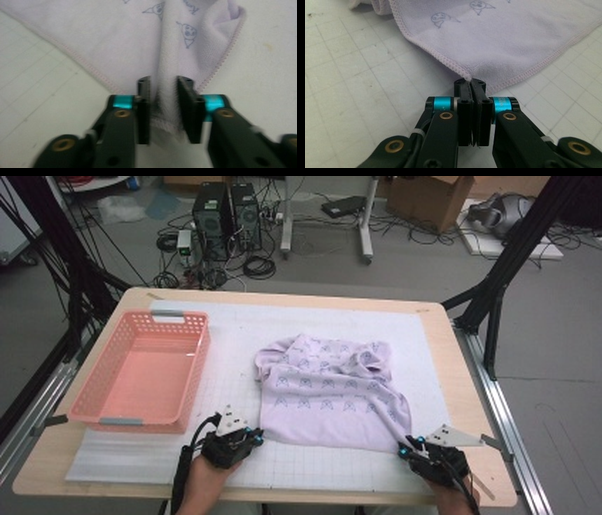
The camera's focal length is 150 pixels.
pixel (233, 119)-to-towel seen at (115, 42) depth gap ... 0.07 m
range offset pixel (295, 114) behind pixel (200, 104) ... 0.03 m
pixel (198, 145)/pixel (122, 66) closer to camera ... Pixel (198, 145)
farther from viewpoint pixel (185, 161) vs pixel (123, 73) ... Pixel (123, 73)
spatial distance pixel (198, 145) to the towel seen at (115, 42) ... 0.10 m
